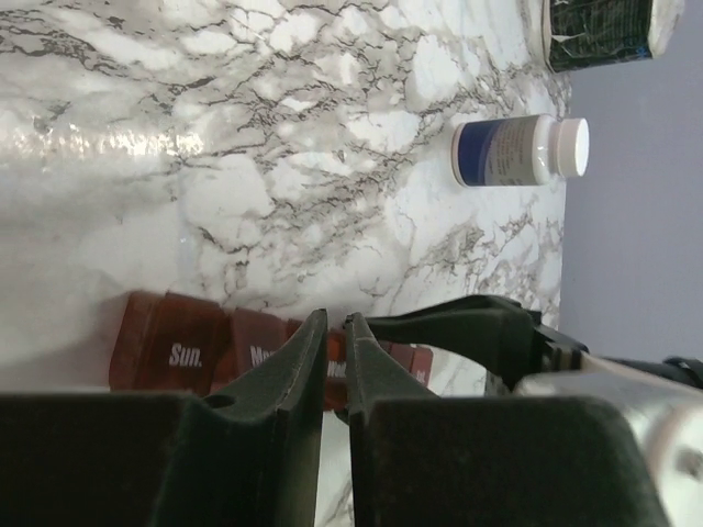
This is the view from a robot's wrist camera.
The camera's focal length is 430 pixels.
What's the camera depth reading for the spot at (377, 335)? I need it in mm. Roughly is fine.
216

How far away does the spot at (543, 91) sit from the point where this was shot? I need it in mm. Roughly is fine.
489

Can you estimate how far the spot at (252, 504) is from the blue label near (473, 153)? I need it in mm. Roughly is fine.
301

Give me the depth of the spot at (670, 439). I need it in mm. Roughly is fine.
84

